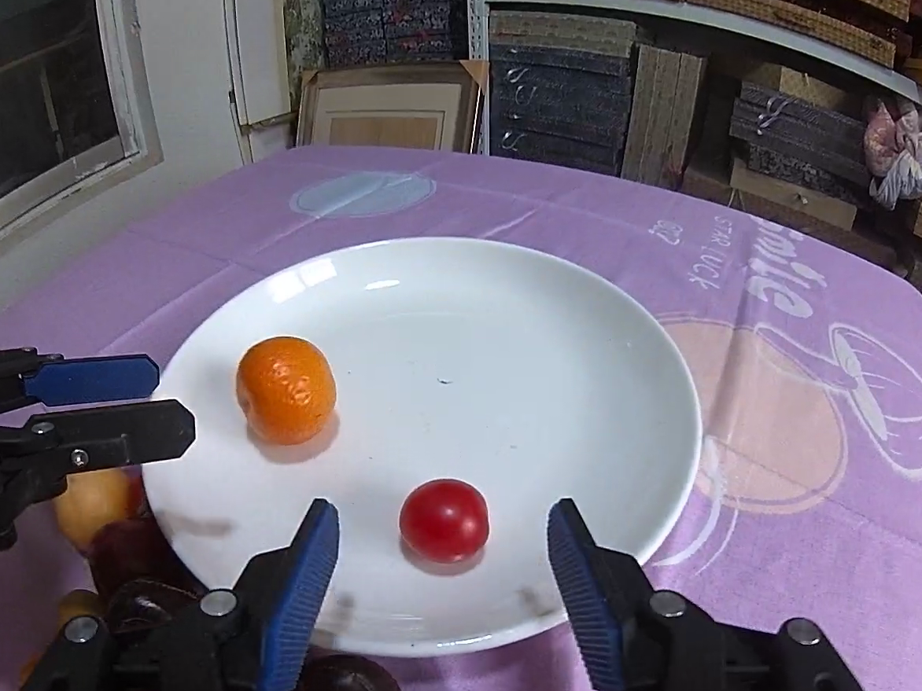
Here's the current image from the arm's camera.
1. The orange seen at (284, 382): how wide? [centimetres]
Approximately 4 centimetres
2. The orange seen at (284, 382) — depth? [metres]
Approximately 0.19 metres
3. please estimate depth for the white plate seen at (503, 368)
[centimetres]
Approximately 26 centimetres
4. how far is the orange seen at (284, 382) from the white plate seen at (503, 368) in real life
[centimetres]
Approximately 12 centimetres
